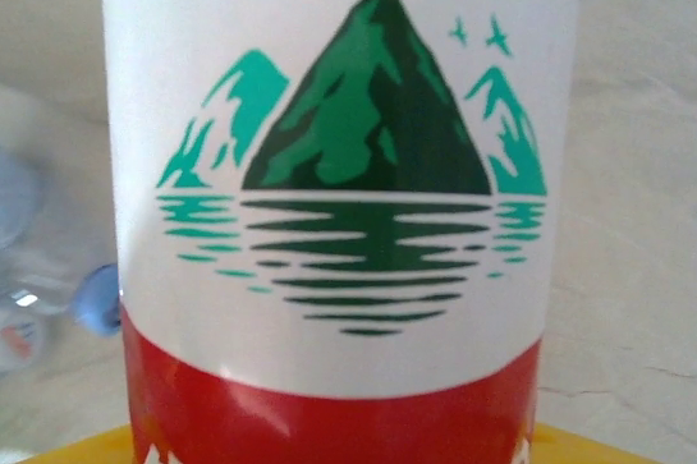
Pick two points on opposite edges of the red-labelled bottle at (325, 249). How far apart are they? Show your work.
Real span ≈ 4.6 cm
Edges: (119, 249), (551, 249)
Apparent span = 551 - 119 = 432 px
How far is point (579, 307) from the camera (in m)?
0.19
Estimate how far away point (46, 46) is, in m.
0.20
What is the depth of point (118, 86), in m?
0.05
